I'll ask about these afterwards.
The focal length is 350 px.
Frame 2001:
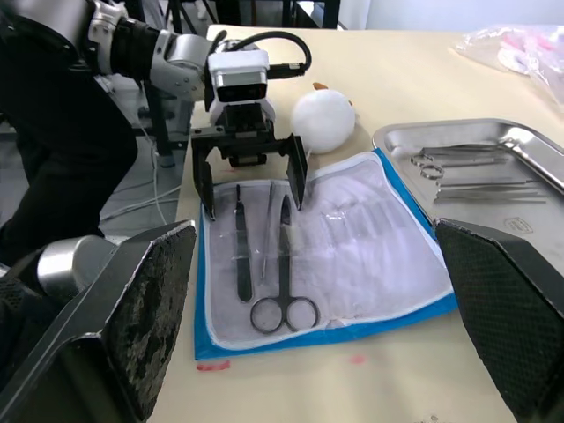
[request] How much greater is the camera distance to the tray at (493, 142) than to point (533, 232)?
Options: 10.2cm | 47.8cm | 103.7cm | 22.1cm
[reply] 10.2cm
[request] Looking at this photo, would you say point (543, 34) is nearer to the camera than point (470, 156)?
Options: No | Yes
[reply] No
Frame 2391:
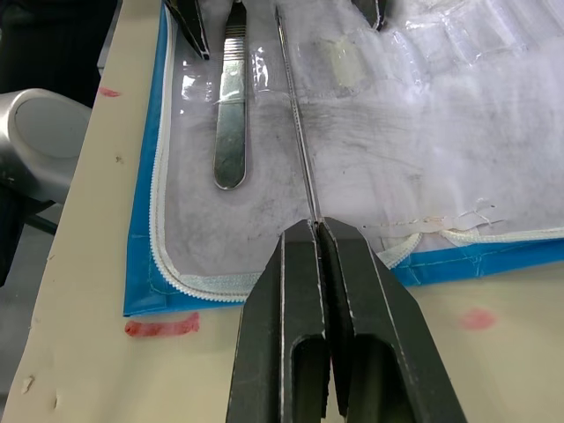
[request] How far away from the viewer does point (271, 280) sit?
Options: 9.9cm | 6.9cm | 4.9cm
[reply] 6.9cm
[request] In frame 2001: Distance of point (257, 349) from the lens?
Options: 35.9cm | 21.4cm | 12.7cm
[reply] 21.4cm
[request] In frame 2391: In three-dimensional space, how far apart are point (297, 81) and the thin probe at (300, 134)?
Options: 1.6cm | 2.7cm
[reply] 2.7cm
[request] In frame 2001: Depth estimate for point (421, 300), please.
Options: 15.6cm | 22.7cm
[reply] 22.7cm
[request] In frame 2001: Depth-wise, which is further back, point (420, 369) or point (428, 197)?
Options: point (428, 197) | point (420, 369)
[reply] point (428, 197)
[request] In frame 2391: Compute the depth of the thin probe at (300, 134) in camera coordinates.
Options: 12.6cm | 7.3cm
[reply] 12.6cm
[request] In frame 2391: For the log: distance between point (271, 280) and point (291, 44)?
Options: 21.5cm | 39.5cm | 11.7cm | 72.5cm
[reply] 11.7cm
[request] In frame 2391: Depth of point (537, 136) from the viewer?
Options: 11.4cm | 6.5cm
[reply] 11.4cm
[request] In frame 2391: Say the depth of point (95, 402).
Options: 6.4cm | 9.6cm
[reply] 9.6cm
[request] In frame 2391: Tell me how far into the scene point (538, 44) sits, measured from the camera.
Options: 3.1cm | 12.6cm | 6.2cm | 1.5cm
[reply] 12.6cm
